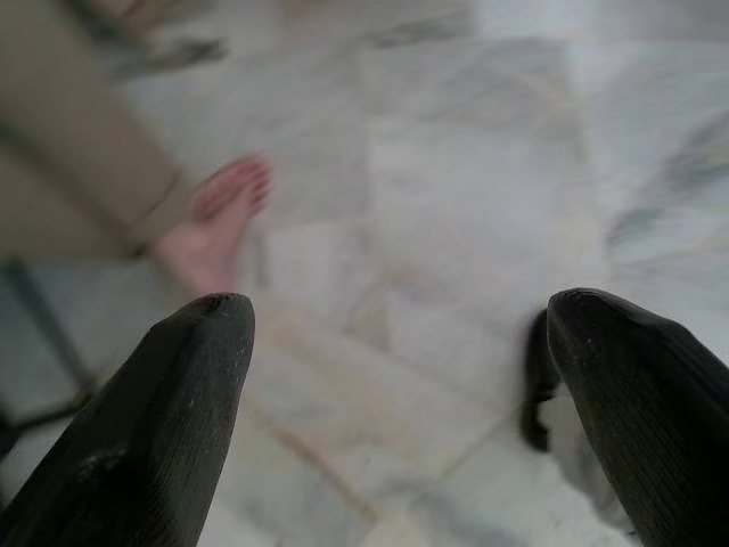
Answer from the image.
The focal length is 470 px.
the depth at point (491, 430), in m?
0.632m
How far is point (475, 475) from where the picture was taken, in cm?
62.6cm
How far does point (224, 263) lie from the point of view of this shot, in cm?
63.0cm
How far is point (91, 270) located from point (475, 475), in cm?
72.9cm
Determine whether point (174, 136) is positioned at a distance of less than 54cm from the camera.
no
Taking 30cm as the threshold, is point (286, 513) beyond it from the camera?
yes
